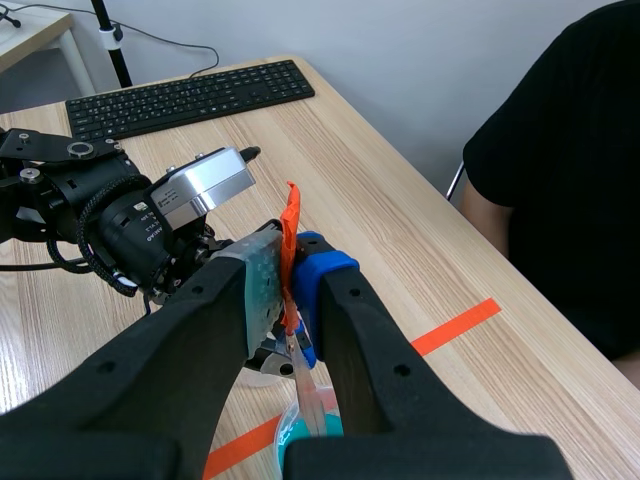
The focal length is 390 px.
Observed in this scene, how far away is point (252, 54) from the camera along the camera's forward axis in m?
0.865

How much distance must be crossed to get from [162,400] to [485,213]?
63.5cm

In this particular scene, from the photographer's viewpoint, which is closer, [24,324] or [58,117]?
[24,324]

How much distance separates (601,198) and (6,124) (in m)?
0.897

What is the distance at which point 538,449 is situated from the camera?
0.151 ft

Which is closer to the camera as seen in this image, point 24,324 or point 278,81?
point 24,324

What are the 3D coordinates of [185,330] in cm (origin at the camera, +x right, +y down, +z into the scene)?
(-2.7, 1.8, 7.5)

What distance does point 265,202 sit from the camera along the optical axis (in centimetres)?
57.8

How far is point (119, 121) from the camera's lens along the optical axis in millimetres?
645

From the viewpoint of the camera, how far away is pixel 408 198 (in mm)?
604

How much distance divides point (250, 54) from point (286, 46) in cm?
8.9

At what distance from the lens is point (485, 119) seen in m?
0.870

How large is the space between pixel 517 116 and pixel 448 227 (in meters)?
0.177

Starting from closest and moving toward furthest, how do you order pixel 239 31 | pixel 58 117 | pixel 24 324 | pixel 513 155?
pixel 24 324 → pixel 513 155 → pixel 58 117 → pixel 239 31

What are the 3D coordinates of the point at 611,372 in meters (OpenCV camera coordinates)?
(0.331, 0.156, 0.447)

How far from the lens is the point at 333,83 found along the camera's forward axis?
878 mm

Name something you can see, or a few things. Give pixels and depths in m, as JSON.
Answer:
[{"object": "orange strap", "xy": [290, 225], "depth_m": 0.121}]

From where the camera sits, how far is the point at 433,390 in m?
0.062
